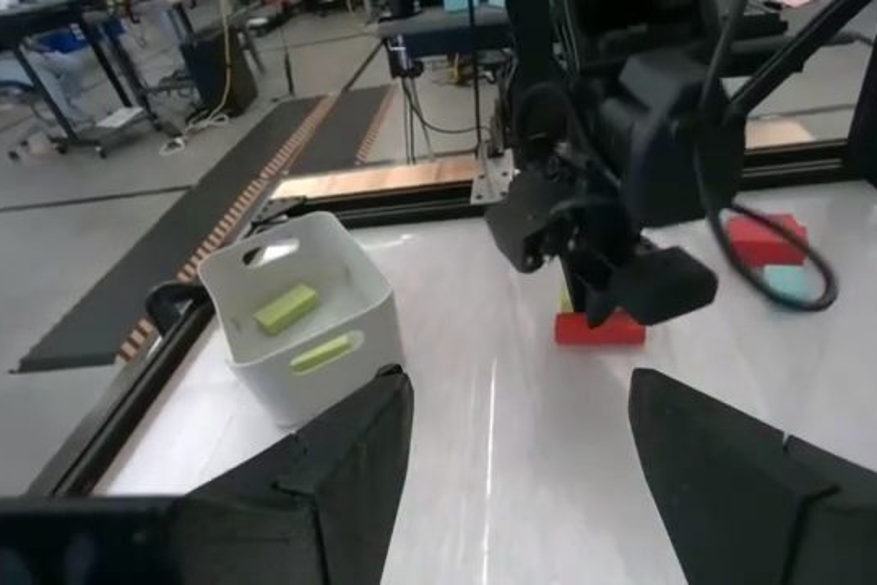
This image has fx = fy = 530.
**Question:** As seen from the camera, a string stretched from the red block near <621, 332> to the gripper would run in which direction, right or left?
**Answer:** left

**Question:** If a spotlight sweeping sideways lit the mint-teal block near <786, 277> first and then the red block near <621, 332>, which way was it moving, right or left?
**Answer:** left

